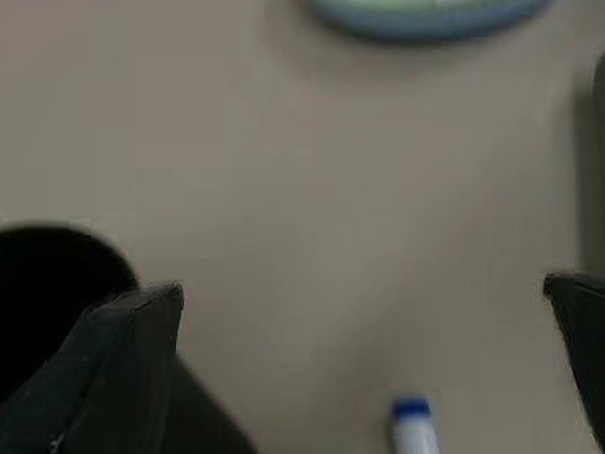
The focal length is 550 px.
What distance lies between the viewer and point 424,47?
0.302 meters

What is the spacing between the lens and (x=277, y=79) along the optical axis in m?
0.319

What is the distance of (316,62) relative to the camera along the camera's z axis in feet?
1.044

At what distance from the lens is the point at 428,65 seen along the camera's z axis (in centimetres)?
29.4

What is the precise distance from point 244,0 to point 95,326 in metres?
0.344

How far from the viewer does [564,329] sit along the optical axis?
97 millimetres

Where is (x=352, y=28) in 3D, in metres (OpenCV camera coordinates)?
(0.030, -0.118, 0.324)

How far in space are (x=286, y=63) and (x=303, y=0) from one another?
6.1cm

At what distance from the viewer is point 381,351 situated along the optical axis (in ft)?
0.676

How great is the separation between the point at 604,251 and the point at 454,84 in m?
0.119

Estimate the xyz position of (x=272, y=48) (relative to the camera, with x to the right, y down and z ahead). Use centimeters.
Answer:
(-1.8, -11.0, 33.6)

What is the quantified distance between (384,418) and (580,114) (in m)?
0.165

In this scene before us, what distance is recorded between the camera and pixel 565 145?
0.789 ft

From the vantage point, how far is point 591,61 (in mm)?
264

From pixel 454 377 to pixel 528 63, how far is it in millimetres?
171

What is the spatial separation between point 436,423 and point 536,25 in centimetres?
21.8

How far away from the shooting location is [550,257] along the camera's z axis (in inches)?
8.25

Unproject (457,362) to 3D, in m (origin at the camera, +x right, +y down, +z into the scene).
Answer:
(0.056, 0.049, 0.195)
